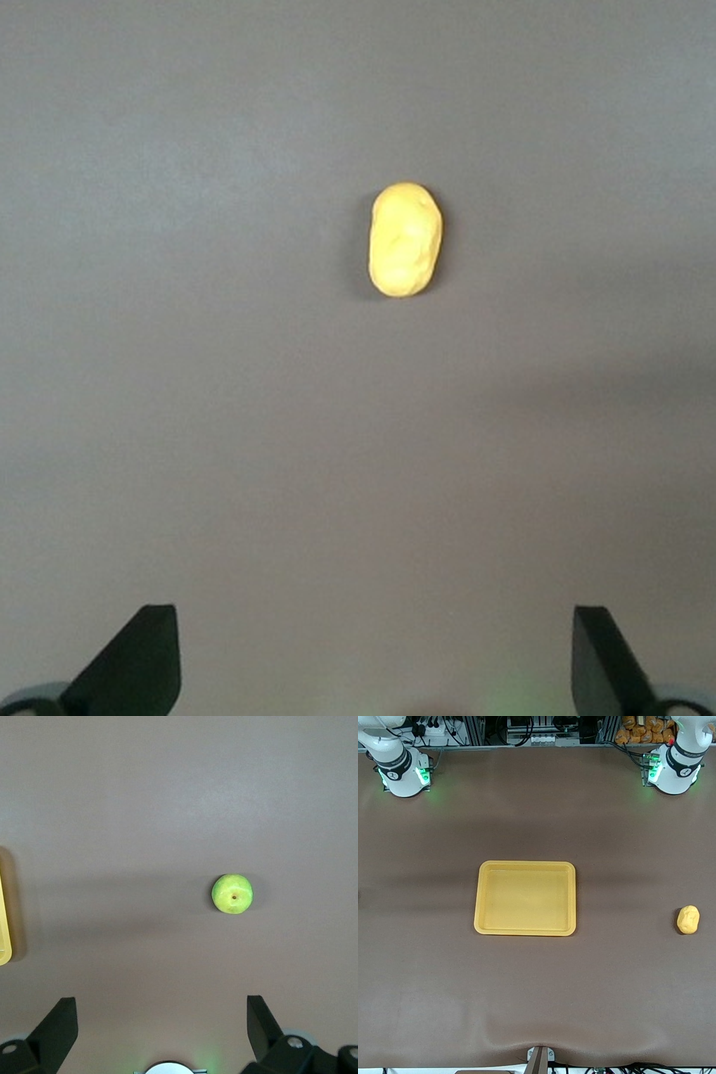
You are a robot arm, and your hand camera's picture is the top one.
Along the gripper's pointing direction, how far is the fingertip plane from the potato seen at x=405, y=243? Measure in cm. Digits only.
37.1
